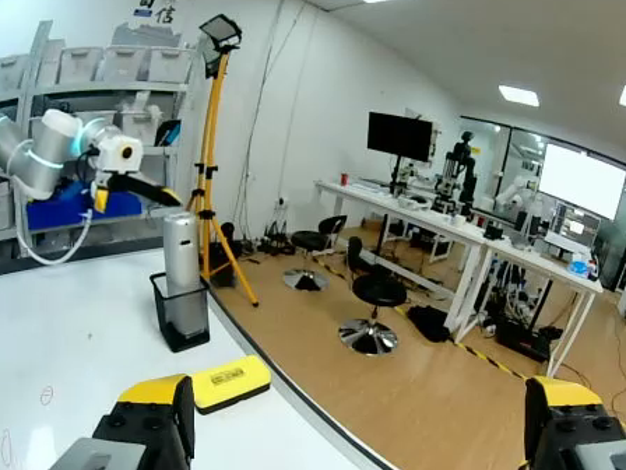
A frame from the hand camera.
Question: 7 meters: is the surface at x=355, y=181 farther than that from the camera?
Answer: no

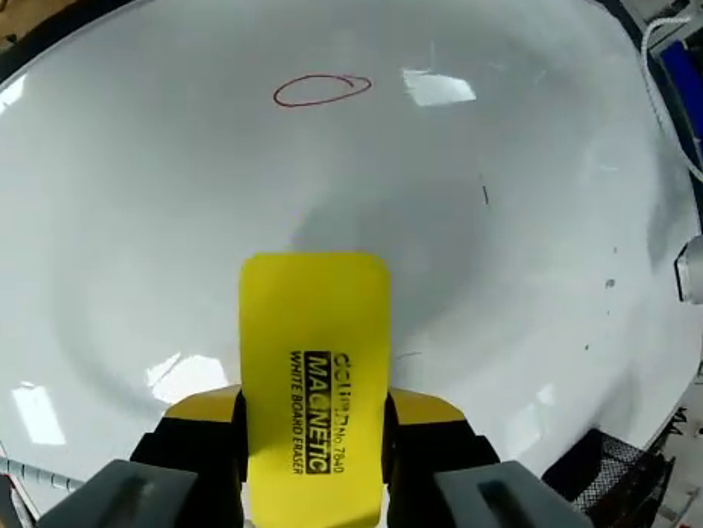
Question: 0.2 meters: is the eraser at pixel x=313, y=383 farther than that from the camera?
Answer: no

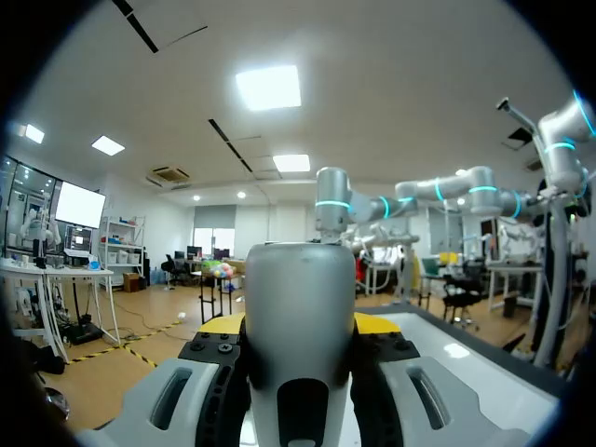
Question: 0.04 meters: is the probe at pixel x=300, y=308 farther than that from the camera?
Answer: yes

